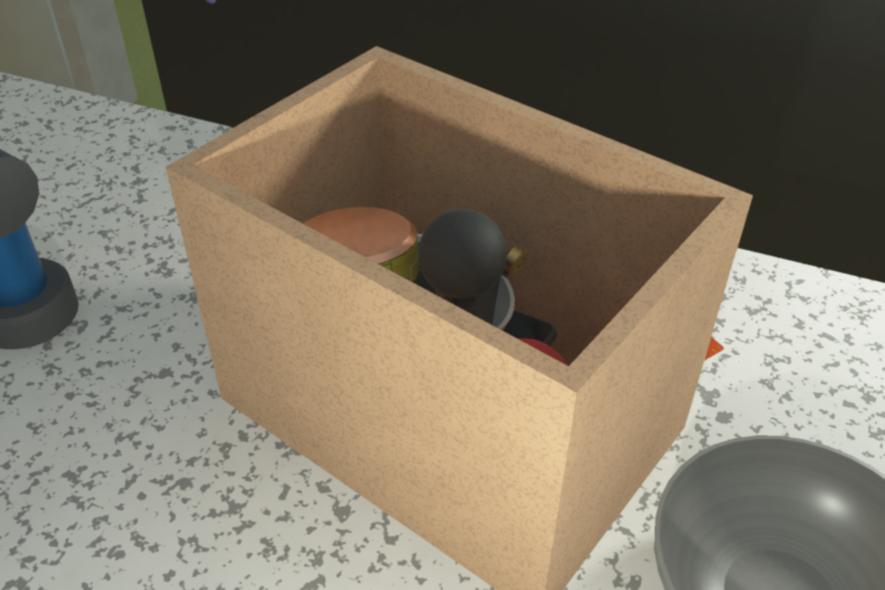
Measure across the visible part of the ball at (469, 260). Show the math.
Real size ≈ 5.5 cm
Opposite edges: (431, 222), (493, 284)
Apparent size = sqrt((493 - 431)^2 + (284 - 222)^2) = 88 px
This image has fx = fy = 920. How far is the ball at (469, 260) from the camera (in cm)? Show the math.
Distance from the camera = focal length * real size / apparent size = 920 * 5.5 / 88 = 57.5 cm
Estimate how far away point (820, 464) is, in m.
0.620
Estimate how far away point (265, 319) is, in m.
0.598
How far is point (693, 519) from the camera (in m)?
0.616
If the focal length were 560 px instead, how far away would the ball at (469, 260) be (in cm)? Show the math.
Distance from the camera = focal length * real size / apparent size = 560 * 5.5 / 88 = 35.0 cm
